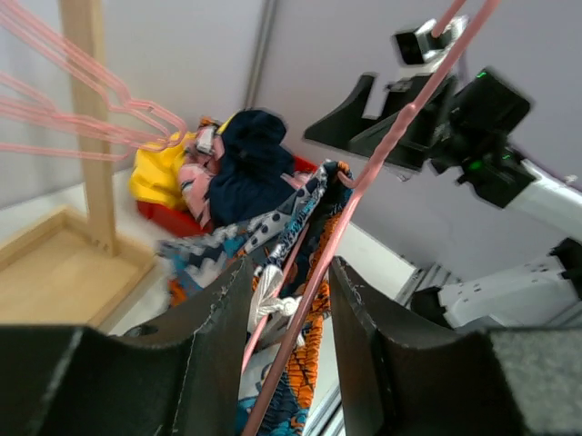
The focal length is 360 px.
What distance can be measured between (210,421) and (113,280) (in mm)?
662

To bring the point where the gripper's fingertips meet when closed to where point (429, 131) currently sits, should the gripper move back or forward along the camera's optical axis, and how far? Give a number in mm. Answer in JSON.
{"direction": "forward", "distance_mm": 201}

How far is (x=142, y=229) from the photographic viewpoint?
2.547 ft

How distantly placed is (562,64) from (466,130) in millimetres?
432

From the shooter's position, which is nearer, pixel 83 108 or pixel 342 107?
pixel 342 107

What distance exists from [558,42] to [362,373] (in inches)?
32.88

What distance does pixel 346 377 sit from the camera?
0.10 m

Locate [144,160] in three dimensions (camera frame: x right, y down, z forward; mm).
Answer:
(-350, -140, 819)

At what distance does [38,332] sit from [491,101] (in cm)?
45.5

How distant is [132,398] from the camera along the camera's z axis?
4.6 centimetres

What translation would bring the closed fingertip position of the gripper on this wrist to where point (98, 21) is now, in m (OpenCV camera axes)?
(-0.233, -0.257, 0.269)

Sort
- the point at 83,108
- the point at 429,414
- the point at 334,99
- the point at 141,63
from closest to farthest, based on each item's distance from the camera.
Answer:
1. the point at 429,414
2. the point at 83,108
3. the point at 141,63
4. the point at 334,99

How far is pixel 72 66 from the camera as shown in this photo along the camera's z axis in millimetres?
458

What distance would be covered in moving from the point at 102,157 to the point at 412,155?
0.46m

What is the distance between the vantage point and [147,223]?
792 millimetres

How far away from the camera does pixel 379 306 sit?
8.9 cm

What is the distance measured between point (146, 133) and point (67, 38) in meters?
0.46

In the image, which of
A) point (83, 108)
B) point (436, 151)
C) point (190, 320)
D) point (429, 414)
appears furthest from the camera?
point (83, 108)

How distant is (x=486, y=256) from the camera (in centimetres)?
89.0

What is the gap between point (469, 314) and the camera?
60.3cm

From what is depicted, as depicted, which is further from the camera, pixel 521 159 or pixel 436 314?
pixel 436 314

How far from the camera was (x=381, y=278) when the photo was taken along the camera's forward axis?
0.88 meters

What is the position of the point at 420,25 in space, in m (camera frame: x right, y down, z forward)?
(0.135, -0.207, 0.371)

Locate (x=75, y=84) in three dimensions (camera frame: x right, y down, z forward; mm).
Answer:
(-297, -185, 472)

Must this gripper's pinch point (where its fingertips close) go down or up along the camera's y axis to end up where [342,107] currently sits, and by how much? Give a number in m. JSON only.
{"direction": "up", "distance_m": 0.154}

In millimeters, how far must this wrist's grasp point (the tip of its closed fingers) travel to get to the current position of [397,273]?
822
